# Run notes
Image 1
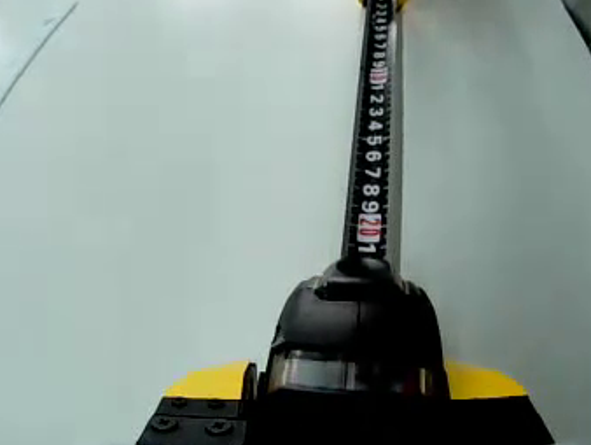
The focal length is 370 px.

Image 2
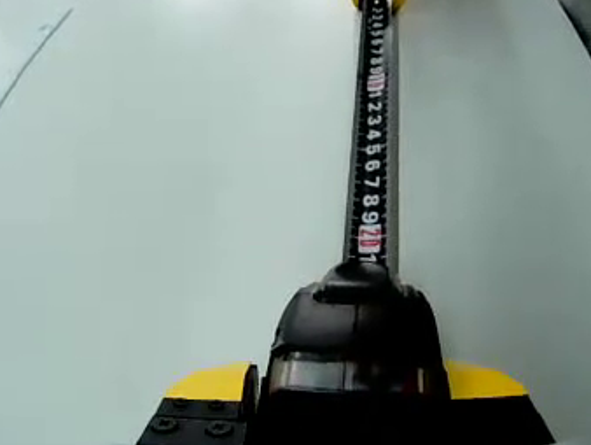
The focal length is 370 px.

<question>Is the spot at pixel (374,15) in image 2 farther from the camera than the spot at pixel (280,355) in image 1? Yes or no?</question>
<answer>Yes</answer>
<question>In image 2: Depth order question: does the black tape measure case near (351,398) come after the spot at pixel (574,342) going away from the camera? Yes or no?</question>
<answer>No</answer>
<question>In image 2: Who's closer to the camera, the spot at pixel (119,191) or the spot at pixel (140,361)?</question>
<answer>The spot at pixel (140,361)</answer>
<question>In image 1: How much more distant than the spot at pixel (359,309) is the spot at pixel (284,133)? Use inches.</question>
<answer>~4.9 inches</answer>
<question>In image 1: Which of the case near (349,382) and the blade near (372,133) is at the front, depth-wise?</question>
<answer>The case</answer>
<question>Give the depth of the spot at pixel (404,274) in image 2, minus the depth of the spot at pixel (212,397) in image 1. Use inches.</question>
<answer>3.2 inches</answer>
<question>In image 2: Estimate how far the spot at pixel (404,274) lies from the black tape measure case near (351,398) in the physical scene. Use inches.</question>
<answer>~4.1 inches</answer>
